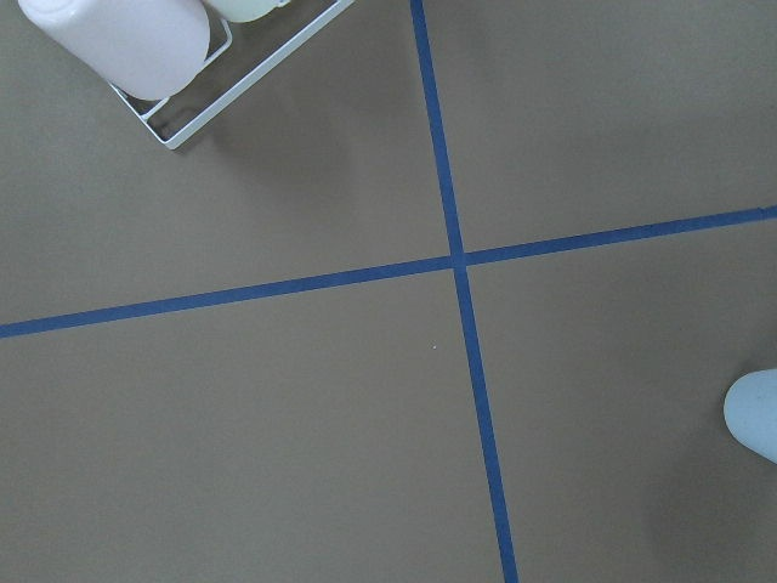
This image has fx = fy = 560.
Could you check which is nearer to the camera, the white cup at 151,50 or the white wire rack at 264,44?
The white cup
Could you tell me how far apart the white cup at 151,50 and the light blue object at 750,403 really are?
44.6 centimetres
